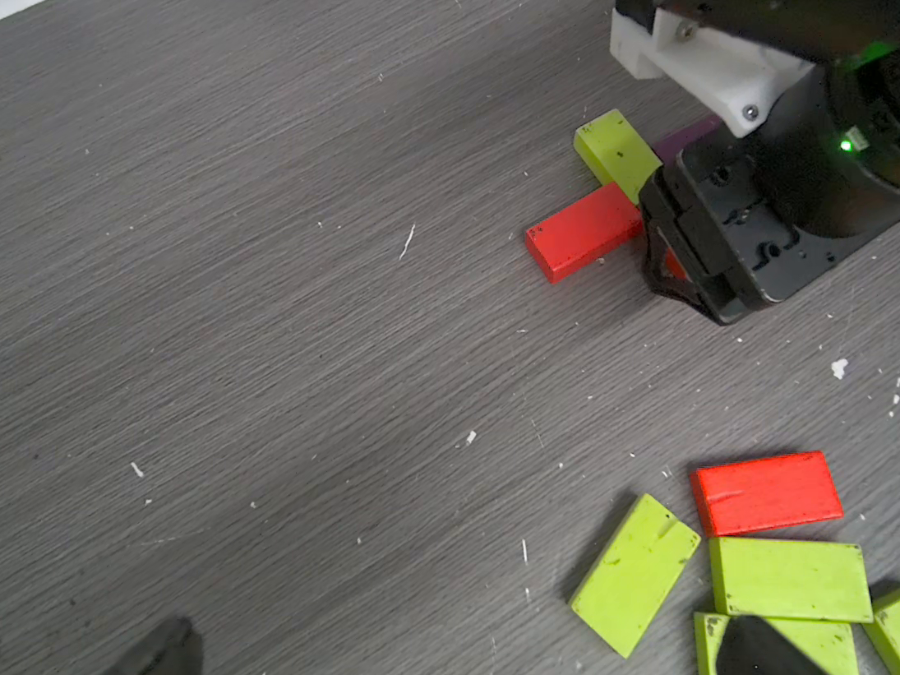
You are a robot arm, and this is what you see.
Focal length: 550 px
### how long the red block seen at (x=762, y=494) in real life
0.062 metres

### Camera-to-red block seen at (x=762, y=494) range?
0.252 metres

